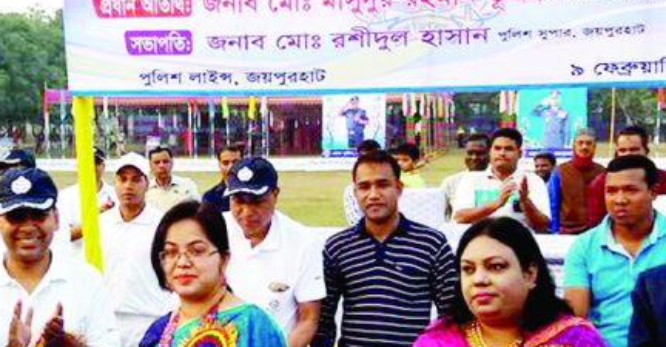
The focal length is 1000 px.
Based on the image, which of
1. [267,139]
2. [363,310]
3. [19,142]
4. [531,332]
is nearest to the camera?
[531,332]

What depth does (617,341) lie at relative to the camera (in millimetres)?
4036

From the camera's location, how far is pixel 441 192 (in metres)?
8.70

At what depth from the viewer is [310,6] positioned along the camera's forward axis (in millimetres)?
5148

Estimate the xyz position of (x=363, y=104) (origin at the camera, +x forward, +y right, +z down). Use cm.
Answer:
(4108, 118, -278)

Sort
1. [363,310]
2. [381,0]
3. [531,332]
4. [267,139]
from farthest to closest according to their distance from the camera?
1. [267,139]
2. [381,0]
3. [363,310]
4. [531,332]

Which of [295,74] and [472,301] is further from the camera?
[295,74]

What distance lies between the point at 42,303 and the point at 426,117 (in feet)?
144

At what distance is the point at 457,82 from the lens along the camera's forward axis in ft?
16.6

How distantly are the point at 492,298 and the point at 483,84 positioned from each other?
253cm

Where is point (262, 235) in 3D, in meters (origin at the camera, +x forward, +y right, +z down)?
(4.50, -0.32, 0.28)

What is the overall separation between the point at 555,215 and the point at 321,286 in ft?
12.0

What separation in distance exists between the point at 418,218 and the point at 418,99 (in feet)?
106

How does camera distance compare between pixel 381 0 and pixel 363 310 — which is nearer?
pixel 363 310

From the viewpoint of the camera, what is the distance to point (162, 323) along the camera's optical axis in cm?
287

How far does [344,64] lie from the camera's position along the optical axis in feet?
17.0

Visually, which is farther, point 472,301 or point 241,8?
point 241,8

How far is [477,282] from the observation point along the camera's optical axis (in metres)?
2.66

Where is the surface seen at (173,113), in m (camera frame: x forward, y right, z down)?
(58.68, -9.37, -3.53)

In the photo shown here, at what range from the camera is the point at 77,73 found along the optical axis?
5.32m

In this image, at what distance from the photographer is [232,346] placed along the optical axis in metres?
2.63

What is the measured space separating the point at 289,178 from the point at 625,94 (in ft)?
97.2

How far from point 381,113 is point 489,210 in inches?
1277
